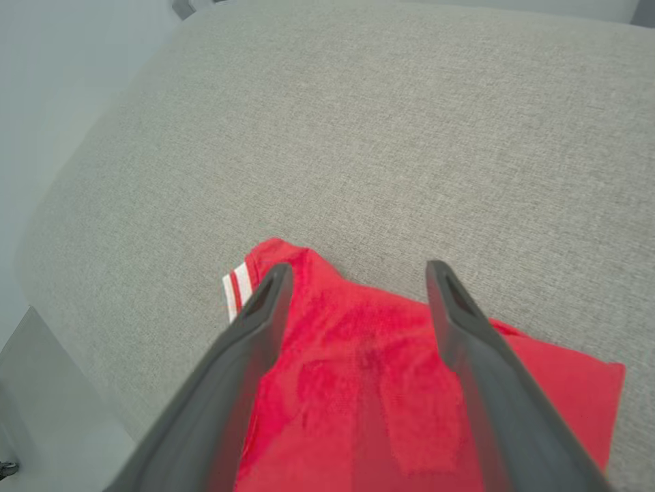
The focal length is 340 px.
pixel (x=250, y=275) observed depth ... 0.21 m
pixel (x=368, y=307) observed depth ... 0.19 m
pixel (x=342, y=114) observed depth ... 0.28 m
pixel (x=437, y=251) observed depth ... 0.21 m
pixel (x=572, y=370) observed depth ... 0.14 m
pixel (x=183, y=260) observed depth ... 0.30 m
